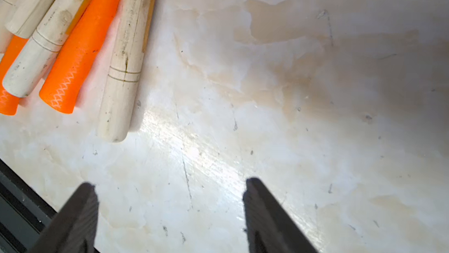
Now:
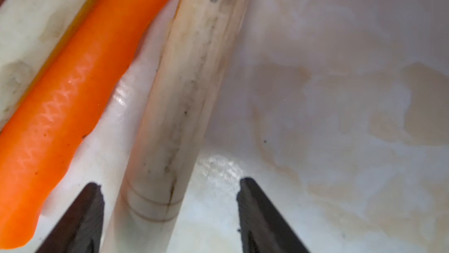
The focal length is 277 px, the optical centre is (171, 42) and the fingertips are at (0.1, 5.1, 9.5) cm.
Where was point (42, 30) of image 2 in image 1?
out of view
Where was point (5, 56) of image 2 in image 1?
[61, 8]
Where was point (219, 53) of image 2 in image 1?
out of view
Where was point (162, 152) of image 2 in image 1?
[120, 44]
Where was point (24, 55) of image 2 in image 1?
[68, 7]
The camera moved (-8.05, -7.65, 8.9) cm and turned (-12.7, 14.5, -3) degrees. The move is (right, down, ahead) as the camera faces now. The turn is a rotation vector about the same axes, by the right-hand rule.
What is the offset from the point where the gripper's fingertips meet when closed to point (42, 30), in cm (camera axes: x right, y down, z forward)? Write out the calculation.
In image 1: out of view, so can't triangulate
Estimated depth ≈ 8.7 cm
Right of the camera = (x - centre x) × depth / focal length = (42 - 171) × 8.7 / 277 = -4.1 cm
Down from the camera = (y - centre y) × depth / focal length = (30 - 42) × 8.7 / 277 = -0.4 cm
From the fingertips = (right, down, depth) - fingertips = (-4.1, -0.4, 8.7) - (0.1, 5.1, 9.5) = (-4.2, -5.5, -0.8) cm
Between the fingers? no
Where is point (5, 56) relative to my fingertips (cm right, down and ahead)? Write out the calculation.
In image 1: (61, 8)
Lens distortion: small
Corrected for the turn = (61, 8) rotated by (12.7, -14.5, 3) degrees = (-38, -78)
Parallax in y = -78 - 56 = -134 px
Pixels from centre = -78 - 42 = -120 px
Depth = (focal length × move down - pixels from centre × move ahead) / parallax = (277 × (-7.65) - (-120) × 8.9) / (-134) = (-2119.05 - (-1068)) / (-134) = -1051.05 / (-134) = 7.8 cm
Right of the camera = (x - centre x) × depth / focal length = (5 - 171) × 7.8 / 277 = -4.7 cm
Down from the camera = (y - centre y) × depth / focal length = (56 - 42) × 7.8 / 277 = 0.4 cm
From the fingertips = (right, down, depth) - fingertips = (-4.7, 0.4, 7.8) - (0.1, 5.1, 9.5) = (-4.8, -4.7, -1.7) cm
Between the fingers? no
